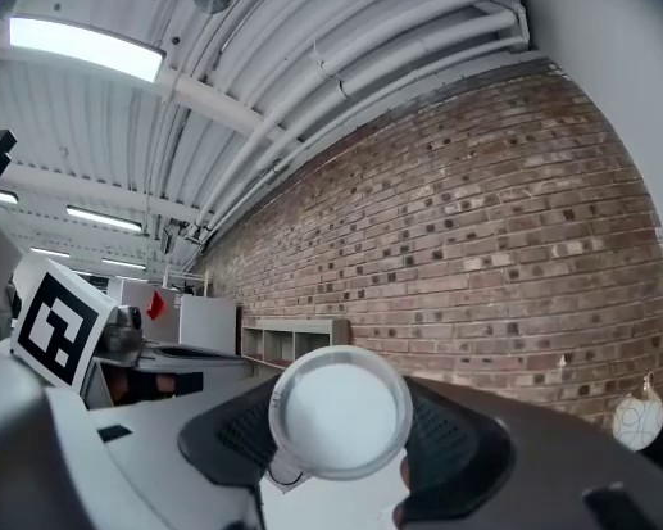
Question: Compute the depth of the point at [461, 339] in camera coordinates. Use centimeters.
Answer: Depth: 55.8 centimeters.

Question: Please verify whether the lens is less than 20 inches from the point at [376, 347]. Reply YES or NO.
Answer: NO

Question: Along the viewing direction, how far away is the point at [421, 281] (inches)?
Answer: The camera is 27.7 inches from the point at [421, 281].

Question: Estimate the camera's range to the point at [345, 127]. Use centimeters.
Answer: I'd estimate 116.0 centimeters.

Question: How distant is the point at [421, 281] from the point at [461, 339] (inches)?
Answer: approx 10.2 inches

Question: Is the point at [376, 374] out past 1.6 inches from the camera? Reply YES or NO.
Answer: YES

